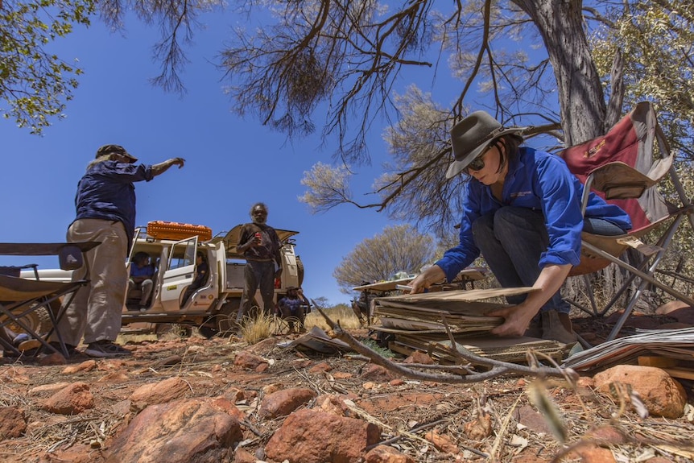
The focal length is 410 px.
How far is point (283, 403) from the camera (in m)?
1.062
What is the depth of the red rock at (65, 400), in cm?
121.8
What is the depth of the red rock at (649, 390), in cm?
100.9
